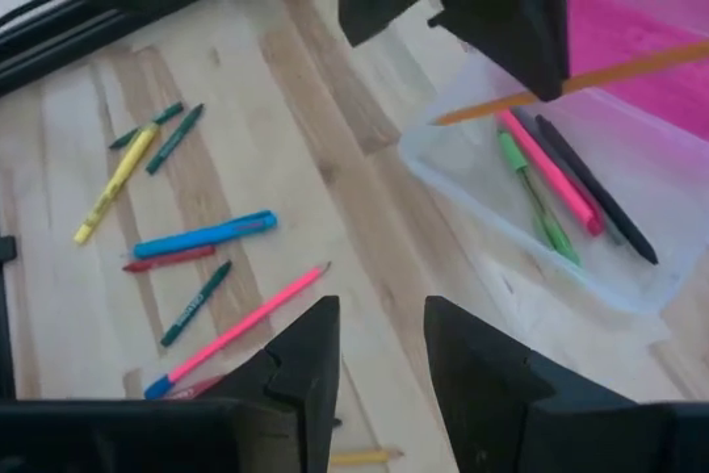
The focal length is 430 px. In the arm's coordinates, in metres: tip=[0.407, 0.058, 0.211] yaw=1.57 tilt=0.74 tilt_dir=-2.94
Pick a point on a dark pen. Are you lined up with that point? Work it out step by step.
Dark pen: pixel (640, 243)
Spot straight below the gripper: (410, 370)
Gap right in the image ≈ 0.169 m
Gap up in the image ≈ 0.085 m
Image right, in the arm's axes = (cos(yaw), sin(yaw)) = (cos(1.57), sin(1.57)) = (0.001, 1.000)
Image up, in the arm's axes = (-sin(yaw), cos(yaw)) = (-1.000, 0.001)
Move = gap right · image right + gap up · image up = 0.169 · (0.001, 1.000) + 0.085 · (-1.000, 0.001) = (-0.085, 0.169) m
Target = tip + move = (0.407, 0.058) + (-0.085, 0.169) = (0.322, 0.227) m
Length of the move = √((-0.085)² + 0.169²) = 0.189 m
Lined up (within 0.02 m)? 0.189 ≥ 0.02, so no
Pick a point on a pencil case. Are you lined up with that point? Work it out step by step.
Pencil case: pixel (678, 183)
Spot straight below the gripper: (410, 370)
Gap right in the image ≈ 0.208 m
Gap up in the image ≈ 0.133 m
Image right, in the arm's axes = (cos(yaw), sin(yaw)) = (cos(1.57), sin(1.57)) = (0.001, 1.000)
Image up, in the arm's axes = (-sin(yaw), cos(yaw)) = (-1.000, 0.001)
Move = gap right · image right + gap up · image up = 0.208 · (0.001, 1.000) + 0.133 · (-1.000, 0.001) = (-0.133, 0.208) m
Target = tip + move = (0.407, 0.058) + (-0.133, 0.208) = (0.274, 0.266) m
Length of the move = √((-0.133)² + 0.208²) = 0.247 m
Lined up (within 0.02 m)? 0.247 ≥ 0.02, so no
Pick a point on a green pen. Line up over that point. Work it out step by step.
Green pen: pixel (546, 225)
Spot straight below the gripper: (410, 370)
Gap right in the image ≈ 0.109 m
Gap up in the image ≈ 0.105 m
Image right, in the arm's axes = (cos(yaw), sin(yaw)) = (cos(1.57), sin(1.57)) = (0.001, 1.000)
Image up, in the arm's axes = (-sin(yaw), cos(yaw)) = (-1.000, 0.001)
Move = gap right · image right + gap up · image up = 0.109 · (0.001, 1.000) + 0.105 · (-1.000, 0.001) = (-0.105, 0.109) m
Target = tip + move = (0.407, 0.058) + (-0.105, 0.109) = (0.302, 0.167) m
Length of the move = √((-0.105)² + 0.109²) = 0.151 m
Lined up already (within 0.02 m)? 0.151 ≥ 0.02, so no
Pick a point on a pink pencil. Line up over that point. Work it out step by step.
Pink pencil: pixel (159, 388)
Spot straight below the gripper: (410, 370)
Gap right in the image ≈ -0.198 m
Gap up in the image ≈ -0.014 m
Image right, in the arm's axes = (cos(yaw), sin(yaw)) = (cos(1.57), sin(1.57)) = (0.001, 1.000)
Image up, in the arm's axes = (-sin(yaw), cos(yaw)) = (-1.000, 0.001)
Move = gap right · image right + gap up · image up = -0.198 · (0.001, 1.000) + (-0.014) · (-1.000, 0.001) = (0.014, -0.198) m
Target = tip + move = (0.407, 0.058) + (0.014, -0.198) = (0.421, -0.140) m
Length of the move = √(0.014² + (-0.198)²) = 0.198 m
Lined up already (within 0.02 m)? 0.198 ≥ 0.02, so no
